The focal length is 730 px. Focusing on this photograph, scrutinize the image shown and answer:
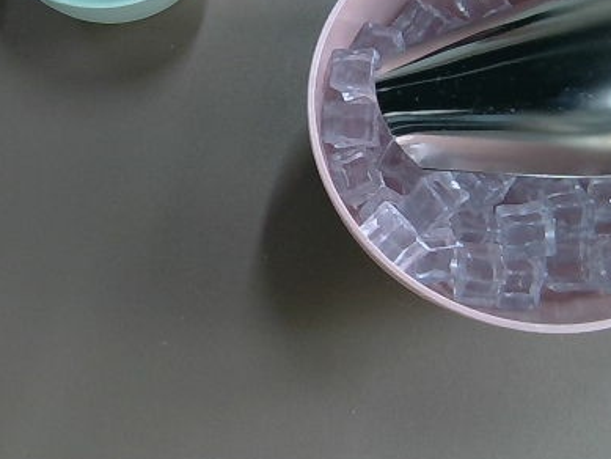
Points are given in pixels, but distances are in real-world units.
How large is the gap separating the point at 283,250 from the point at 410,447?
12.1 cm

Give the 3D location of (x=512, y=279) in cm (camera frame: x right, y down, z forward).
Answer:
(9.8, 2.3, 35.6)

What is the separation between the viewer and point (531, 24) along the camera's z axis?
13.24 inches

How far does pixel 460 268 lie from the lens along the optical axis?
1.152ft

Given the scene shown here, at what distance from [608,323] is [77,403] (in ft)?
0.850

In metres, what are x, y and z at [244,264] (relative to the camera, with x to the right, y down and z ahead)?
(-0.034, 0.019, 0.402)

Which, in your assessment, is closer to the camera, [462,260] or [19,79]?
[462,260]

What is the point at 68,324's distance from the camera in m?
0.389

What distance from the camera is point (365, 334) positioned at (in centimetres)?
39.7

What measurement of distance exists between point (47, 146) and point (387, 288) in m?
0.210

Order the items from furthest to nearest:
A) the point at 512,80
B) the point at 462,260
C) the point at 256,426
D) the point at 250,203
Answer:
the point at 250,203, the point at 256,426, the point at 462,260, the point at 512,80

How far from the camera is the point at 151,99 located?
0.420m

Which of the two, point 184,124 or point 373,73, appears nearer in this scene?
point 373,73

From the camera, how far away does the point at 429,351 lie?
39.7 centimetres

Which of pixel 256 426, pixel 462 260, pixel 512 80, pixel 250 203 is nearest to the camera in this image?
pixel 512 80

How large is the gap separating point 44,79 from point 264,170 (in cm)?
14.3

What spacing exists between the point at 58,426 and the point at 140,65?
0.209 metres

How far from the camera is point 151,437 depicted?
1.243 feet

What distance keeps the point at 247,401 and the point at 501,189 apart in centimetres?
16.8

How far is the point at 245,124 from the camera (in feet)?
1.378

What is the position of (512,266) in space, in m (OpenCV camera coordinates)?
(0.098, 0.017, 0.356)

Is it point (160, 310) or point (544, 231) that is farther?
point (160, 310)

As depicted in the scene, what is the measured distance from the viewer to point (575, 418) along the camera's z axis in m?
0.394
